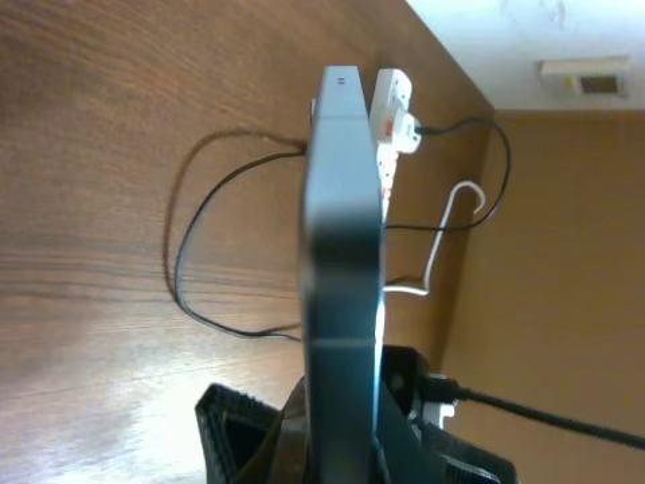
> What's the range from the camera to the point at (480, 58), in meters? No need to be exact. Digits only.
0.72
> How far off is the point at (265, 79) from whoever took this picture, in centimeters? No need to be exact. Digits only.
43
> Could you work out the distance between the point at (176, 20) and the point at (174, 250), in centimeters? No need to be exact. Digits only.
19
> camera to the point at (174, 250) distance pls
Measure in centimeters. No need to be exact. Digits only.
39
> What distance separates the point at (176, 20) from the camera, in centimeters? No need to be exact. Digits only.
35
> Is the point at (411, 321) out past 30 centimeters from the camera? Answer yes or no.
yes
